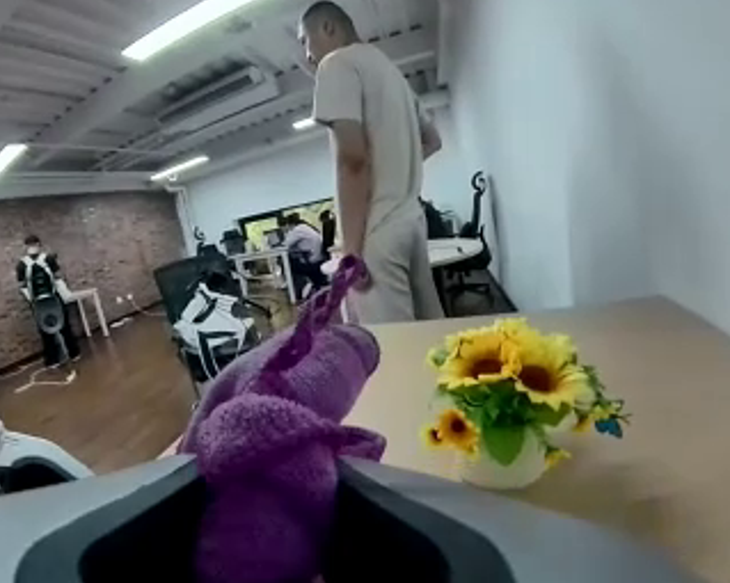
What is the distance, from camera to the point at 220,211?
178.01 inches

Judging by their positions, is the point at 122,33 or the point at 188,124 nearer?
the point at 122,33

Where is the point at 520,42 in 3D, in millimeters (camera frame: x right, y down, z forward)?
(691, -1009, 1255)

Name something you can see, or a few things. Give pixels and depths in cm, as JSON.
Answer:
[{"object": "cloth", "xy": [268, 506], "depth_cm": 8.2}]

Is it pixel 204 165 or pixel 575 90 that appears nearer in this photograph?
pixel 575 90

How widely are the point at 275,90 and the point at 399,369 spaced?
11.867 feet

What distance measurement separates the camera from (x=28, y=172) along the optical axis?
9.612 feet

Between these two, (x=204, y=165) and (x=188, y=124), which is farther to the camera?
(x=204, y=165)

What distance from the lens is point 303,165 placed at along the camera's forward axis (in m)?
4.439

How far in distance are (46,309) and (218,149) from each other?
308.3 cm

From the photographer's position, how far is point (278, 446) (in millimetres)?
87

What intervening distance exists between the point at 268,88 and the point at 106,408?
3.342 m

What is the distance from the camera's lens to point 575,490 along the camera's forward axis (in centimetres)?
31.5

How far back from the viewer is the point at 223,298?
66.20 inches

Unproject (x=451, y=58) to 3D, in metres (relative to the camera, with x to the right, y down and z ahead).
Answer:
(0.879, -2.100, 2.877)

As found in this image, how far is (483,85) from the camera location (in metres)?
2.104

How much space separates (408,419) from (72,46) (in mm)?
3233

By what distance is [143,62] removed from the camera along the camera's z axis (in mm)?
2246
